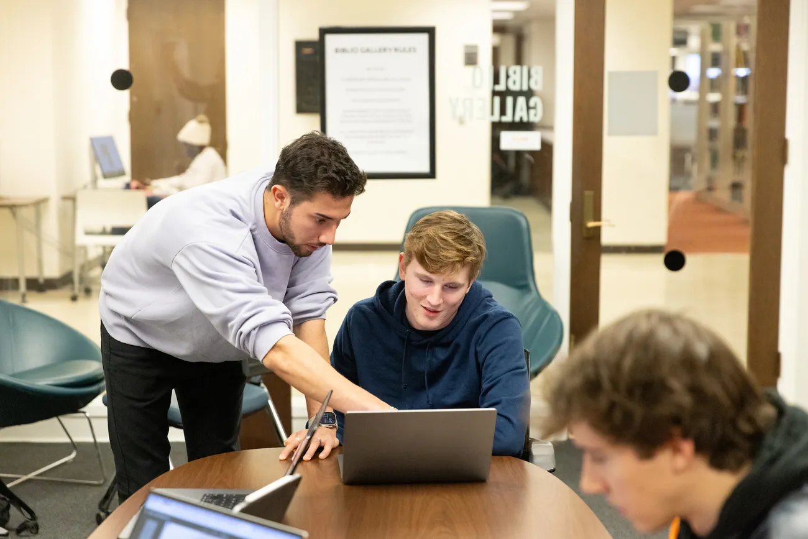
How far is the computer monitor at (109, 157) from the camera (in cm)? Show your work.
Edges: (100, 136), (114, 177)
Physical span ~ 21.2 cm
Span in pixels = sqrt((114 - 100)**2 + (177 - 136)**2) = 43 px
Focal length ~ 840 px
Distance = focal length * physical span / span in pixels = 840 * 21.2 / 43 = 414.1 cm
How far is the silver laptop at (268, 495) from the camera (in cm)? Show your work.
Edges: (165, 491), (332, 391)
Physical span ~ 34.1 cm
Span in pixels = sqrt((332 - 165)**2 + (491 - 391)**2) = 195 px
Distance = focal length * physical span / span in pixels = 840 * 34.1 / 195 = 146.9 cm
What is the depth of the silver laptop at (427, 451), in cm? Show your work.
Edges: (342, 448), (493, 445)
Physical span ~ 29.5 cm
Span in pixels = sqrt((493 - 342)**2 + (448 - 445)**2) = 151 px
Distance = focal length * physical span / span in pixels = 840 * 29.5 / 151 = 164.1 cm
